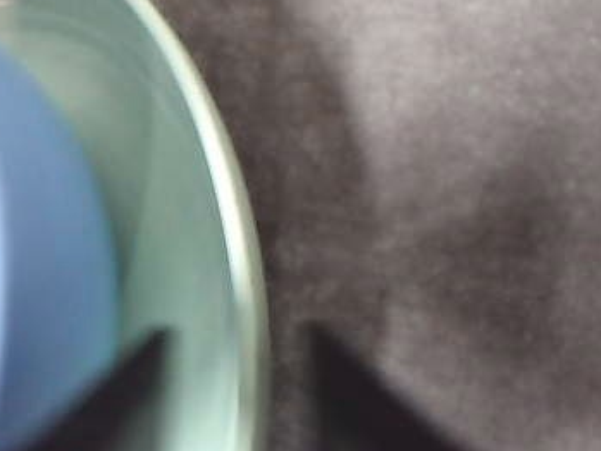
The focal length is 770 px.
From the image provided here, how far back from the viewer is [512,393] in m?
0.131

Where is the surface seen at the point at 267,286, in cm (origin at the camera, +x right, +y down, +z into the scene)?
(-0.7, 1.2, 15.5)

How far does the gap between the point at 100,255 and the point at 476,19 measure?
3.42 inches

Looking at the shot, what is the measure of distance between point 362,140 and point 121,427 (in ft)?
0.249

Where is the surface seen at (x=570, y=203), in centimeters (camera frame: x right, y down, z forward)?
(4.3, -0.4, 12.8)

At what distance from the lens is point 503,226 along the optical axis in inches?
5.22

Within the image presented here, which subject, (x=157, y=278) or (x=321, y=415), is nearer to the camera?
(x=321, y=415)

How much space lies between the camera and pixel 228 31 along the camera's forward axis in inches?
6.43

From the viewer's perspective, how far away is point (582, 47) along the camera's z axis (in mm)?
128

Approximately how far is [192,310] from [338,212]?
0.124 feet

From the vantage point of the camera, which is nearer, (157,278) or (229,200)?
(229,200)

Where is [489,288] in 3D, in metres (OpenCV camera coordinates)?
(0.031, 0.010, 0.133)

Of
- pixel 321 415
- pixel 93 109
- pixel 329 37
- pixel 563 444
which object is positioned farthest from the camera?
pixel 93 109

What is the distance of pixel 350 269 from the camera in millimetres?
146

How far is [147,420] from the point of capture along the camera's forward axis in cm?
10.0

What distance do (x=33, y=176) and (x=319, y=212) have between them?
0.184ft

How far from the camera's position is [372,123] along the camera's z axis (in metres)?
0.145

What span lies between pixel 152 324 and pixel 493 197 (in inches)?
2.98

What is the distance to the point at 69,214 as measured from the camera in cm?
15.4

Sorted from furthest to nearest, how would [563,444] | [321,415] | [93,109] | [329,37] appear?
1. [93,109]
2. [329,37]
3. [563,444]
4. [321,415]

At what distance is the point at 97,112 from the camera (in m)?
0.173

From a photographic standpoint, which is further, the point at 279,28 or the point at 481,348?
the point at 279,28

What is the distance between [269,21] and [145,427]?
91mm
